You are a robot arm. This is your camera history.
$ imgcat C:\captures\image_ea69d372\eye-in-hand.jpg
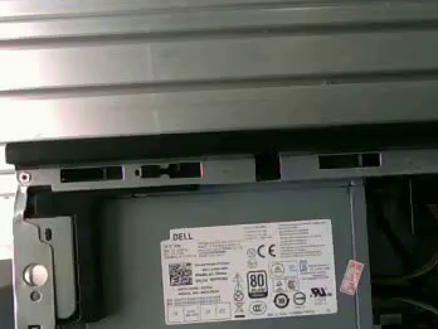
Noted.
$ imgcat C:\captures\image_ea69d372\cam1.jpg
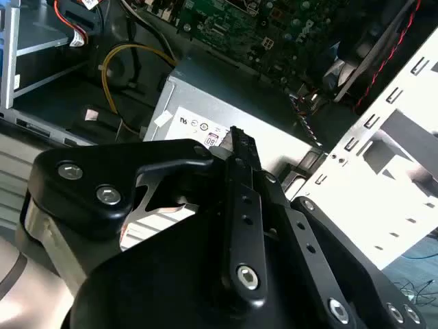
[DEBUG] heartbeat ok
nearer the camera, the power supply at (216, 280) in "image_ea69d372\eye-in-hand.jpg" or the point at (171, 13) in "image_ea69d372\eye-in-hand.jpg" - the power supply at (216, 280) in "image_ea69d372\eye-in-hand.jpg"
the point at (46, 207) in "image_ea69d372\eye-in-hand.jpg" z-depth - 21.4 centimetres
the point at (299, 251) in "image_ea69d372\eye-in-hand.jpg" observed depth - 22.1 centimetres
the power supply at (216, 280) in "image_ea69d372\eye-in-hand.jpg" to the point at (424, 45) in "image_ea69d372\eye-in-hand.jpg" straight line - 27.6 centimetres
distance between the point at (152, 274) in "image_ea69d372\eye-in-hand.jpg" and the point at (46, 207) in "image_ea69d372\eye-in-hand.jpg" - 5.4 centimetres
